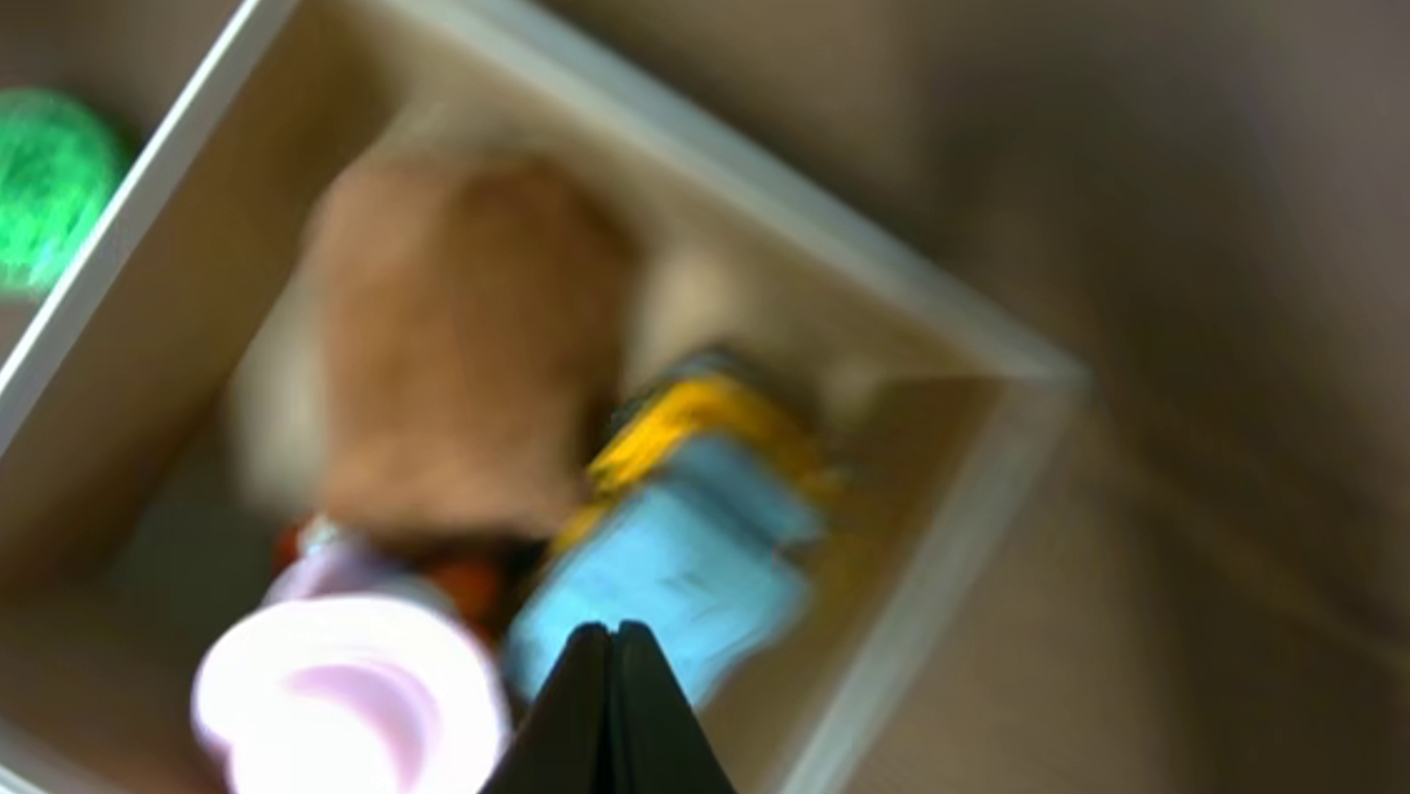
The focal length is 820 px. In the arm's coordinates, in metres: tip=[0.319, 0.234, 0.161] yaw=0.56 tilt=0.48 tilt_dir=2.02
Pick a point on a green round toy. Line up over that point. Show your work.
Green round toy: pixel (28, 166)
Where the gripper would land: (581, 554)
Offset right in the picture ≈ -0.159 m
Offset up in the picture ≈ 0.104 m
Picture right, in the arm's axes = (cos(yaw), sin(yaw)) = (cos(0.56), sin(0.56)) = (0.847, 0.531)
Picture up, in the arm's axes = (-sin(yaw), cos(yaw)) = (-0.531, 0.847)
Move = offset right · picture right + offset up · picture up = -0.159 · (0.847, 0.531) + 0.104 · (-0.531, 0.847) = (-0.190, 0.004) m
Goal = tip + move = (0.319, 0.234) + (-0.190, 0.004) = (0.129, 0.238) m
Distance to move = √((-0.190)² + 0.004²) = 0.190 m
Lined up before the move (within 0.02 m)? 0.190 ≥ 0.02, so no
